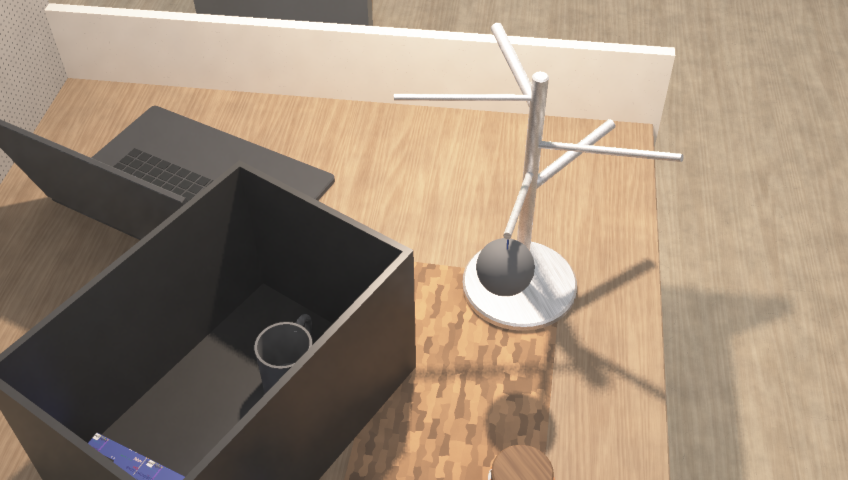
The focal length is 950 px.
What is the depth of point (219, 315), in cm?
124.7
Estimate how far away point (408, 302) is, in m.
1.100
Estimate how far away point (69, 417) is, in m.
1.078
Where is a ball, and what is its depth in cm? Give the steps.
Pixel: (505, 267)
Endpoints: (485, 246), (525, 287)
Size in the image = √((525 - 485)² + (287 - 246)²) = 57 px
Real size ≈ 6.3 cm
Depth = focal length · real size / size in the image = 950 · 6.3 / 57 = 105.0 cm
